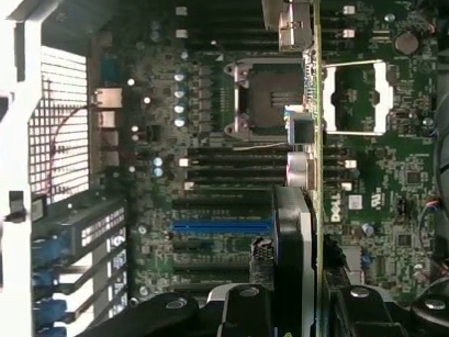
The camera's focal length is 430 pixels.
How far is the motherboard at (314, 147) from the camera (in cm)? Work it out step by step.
Real size ≈ 29.8 cm
Edge pixels: (103, 146), (432, 149)
Apparent size = √((432 − 103)² + (149 − 146)²) = 329 px
Distance = focal length × real size / apparent size = 430 × 29.8 / 329 = 38.9 cm
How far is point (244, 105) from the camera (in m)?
0.393
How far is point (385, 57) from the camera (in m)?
0.393
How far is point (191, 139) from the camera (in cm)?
39.7
